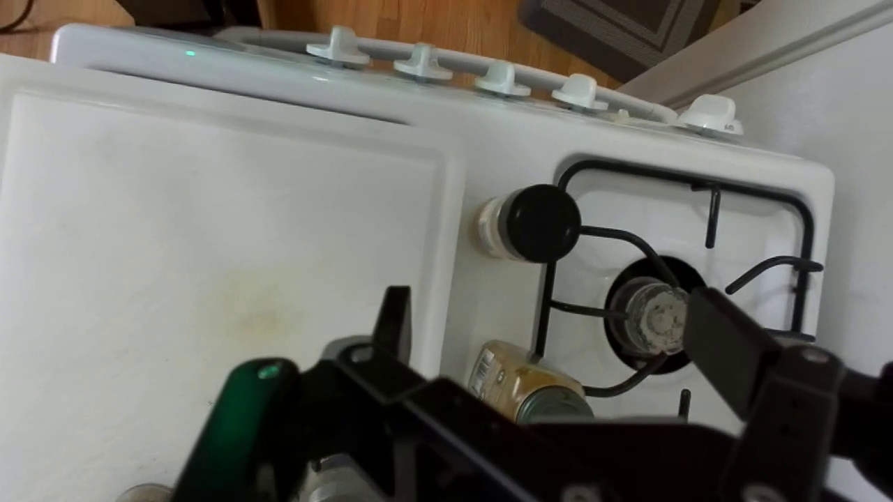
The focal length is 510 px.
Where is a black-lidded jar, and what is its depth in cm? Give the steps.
Location: (543, 223)
Opposite edges: (518, 189), (538, 263)
Apparent span = sqrt((538 - 518)^2 + (263 - 189)^2) = 77 px
Actual span: about 4.4 cm
Distance = focal length * actual span / apparent span = 510 * 4.4 / 77 = 29.1 cm
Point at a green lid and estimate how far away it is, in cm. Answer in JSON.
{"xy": [557, 406], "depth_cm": 28.9}
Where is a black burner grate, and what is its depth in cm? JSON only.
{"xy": [808, 231], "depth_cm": 48.3}
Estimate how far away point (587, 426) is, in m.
0.096
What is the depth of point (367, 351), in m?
0.116
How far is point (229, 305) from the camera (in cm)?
32.1
